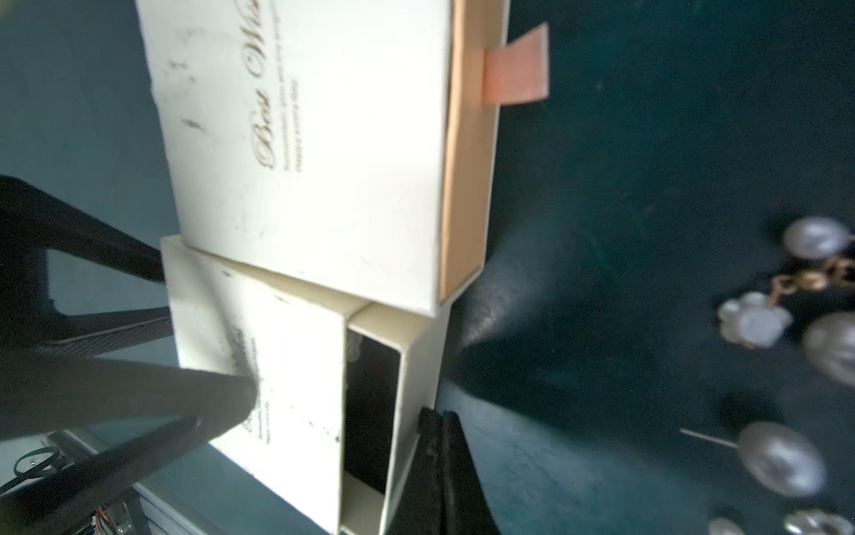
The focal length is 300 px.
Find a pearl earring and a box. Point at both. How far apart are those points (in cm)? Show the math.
Pearl earring: pixel (779, 455), depth ≈ 6.9 cm
Box: pixel (327, 123), depth ≈ 6.5 cm
Difference in the image plane ≈ 12.4 cm
Depth difference = 6.9 - 6.5 = 0.4 cm
Straight-line distance = sqrt(difference in the image plane^2 + depth difference^2) = sqrt(12.4^2 + 0.4^2) = 12.4 cm
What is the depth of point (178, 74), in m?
0.080
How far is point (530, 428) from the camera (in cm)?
10.2
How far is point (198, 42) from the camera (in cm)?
7.5
